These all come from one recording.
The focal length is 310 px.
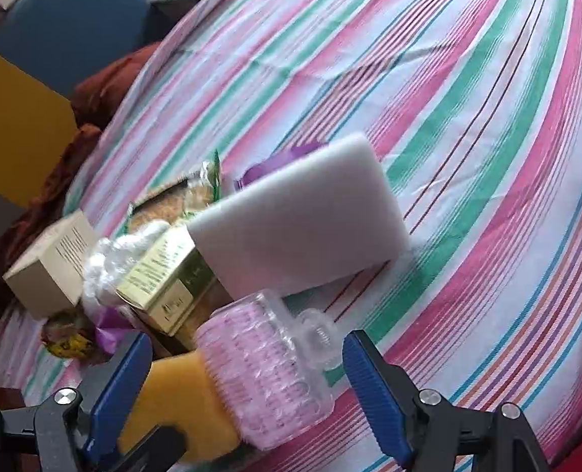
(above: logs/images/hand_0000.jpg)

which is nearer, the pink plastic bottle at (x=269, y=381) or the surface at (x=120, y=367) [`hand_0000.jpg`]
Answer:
the surface at (x=120, y=367)
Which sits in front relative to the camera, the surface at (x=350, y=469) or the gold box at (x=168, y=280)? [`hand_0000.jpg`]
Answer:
the surface at (x=350, y=469)
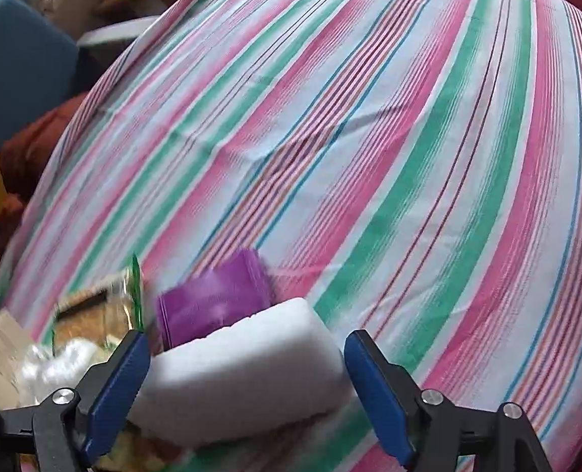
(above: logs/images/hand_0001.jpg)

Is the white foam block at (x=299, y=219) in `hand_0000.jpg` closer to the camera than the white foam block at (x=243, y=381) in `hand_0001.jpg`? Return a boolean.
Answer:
false
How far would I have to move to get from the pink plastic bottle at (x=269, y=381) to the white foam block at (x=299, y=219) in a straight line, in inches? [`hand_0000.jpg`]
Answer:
3 inches
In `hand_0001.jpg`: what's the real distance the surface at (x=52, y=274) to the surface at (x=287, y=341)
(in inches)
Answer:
10 inches
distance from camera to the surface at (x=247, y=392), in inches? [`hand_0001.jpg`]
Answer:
4 inches
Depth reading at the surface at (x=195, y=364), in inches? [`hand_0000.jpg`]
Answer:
5 inches
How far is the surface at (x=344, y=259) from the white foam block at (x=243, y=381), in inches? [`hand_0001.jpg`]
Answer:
3 inches
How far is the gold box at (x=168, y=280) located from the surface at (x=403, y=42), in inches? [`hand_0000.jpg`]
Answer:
9 inches
